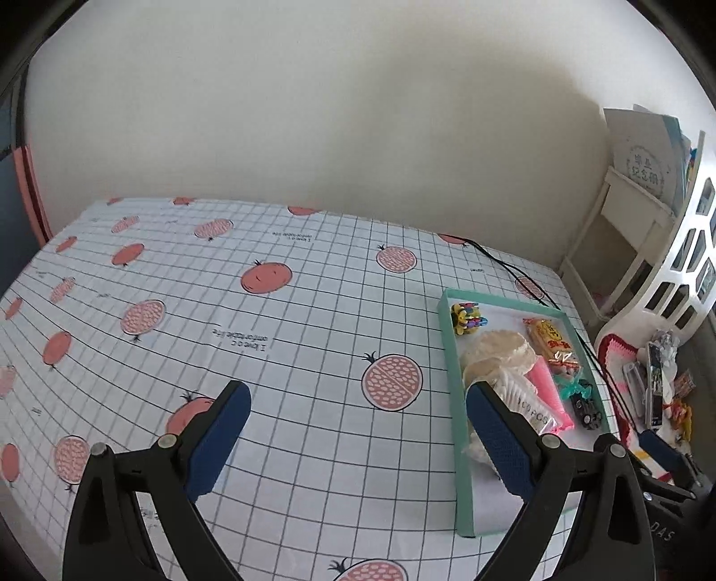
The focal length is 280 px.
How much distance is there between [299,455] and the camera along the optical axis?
213 millimetres

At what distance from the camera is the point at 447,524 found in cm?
17.7

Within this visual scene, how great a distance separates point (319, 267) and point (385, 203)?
0.269m

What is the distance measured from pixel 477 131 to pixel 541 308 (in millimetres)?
354

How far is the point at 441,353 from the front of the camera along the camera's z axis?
312mm

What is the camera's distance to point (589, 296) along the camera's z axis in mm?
441

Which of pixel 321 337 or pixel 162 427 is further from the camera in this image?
pixel 321 337

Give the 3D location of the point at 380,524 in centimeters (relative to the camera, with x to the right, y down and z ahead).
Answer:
(2.0, 18.2, 17.7)

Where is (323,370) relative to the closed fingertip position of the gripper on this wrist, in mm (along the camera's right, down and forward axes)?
(-34, 30, 147)

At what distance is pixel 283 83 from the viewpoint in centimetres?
39.5

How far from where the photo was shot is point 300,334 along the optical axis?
0.999 ft

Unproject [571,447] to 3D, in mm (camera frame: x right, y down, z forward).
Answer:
(264, 172, 227)

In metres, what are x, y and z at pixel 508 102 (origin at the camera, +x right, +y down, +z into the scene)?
(0.291, -0.394, 0.356)

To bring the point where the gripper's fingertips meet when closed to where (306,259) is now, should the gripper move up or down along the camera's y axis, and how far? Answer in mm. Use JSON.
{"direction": "up", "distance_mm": 105}

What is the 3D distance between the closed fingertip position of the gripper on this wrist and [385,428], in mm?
140

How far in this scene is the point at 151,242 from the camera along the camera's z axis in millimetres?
387

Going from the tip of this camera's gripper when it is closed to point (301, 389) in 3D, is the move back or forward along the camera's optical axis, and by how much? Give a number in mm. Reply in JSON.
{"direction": "forward", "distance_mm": 129}

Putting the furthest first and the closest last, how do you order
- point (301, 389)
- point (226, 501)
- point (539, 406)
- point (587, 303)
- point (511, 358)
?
point (587, 303) > point (301, 389) > point (511, 358) > point (539, 406) > point (226, 501)

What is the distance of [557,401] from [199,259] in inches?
20.63

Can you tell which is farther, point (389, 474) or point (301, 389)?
point (301, 389)

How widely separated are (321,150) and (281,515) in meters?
0.589

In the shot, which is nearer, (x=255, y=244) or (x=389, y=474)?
(x=389, y=474)

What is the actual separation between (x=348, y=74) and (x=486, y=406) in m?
0.555

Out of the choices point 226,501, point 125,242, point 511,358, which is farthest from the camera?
point 125,242

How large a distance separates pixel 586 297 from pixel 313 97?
0.707m

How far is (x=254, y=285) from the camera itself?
1.139 ft

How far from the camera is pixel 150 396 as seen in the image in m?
0.216
